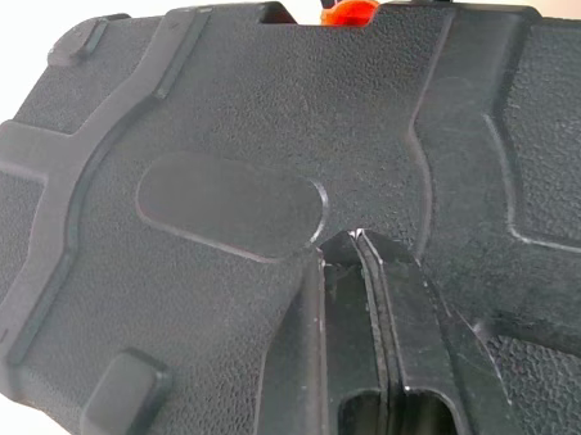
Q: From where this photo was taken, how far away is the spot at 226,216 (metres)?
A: Around 0.139 metres.
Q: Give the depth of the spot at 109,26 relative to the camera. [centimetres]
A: The camera is 21.0 centimetres from the spot at 109,26.
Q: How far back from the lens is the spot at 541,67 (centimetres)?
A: It's 11.7 centimetres away.
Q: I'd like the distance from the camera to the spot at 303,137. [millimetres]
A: About 137 millimetres.
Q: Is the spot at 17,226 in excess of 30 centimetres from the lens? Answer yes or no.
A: No.
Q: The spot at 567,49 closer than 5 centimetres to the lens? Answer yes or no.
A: No.
